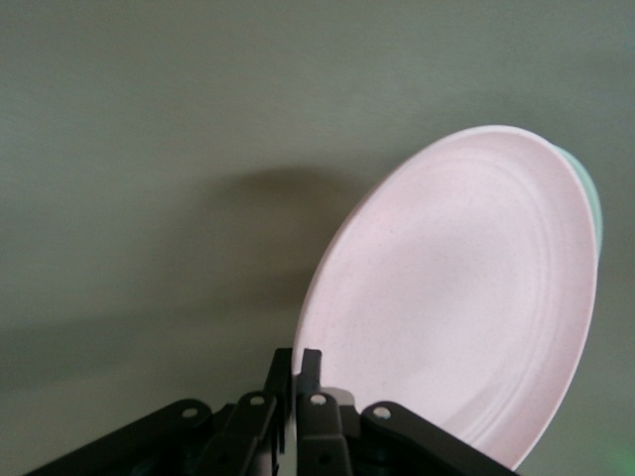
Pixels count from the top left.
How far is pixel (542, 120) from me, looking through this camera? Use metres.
roughly 0.326 metres
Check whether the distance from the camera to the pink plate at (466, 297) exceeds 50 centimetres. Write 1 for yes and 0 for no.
0
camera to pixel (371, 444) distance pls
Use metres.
roughly 0.108 metres
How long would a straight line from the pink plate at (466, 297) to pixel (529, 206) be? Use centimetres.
roughly 5.7 centimetres
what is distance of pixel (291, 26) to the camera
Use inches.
roughly 9.6 inches
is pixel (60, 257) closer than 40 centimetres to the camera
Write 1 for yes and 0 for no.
1
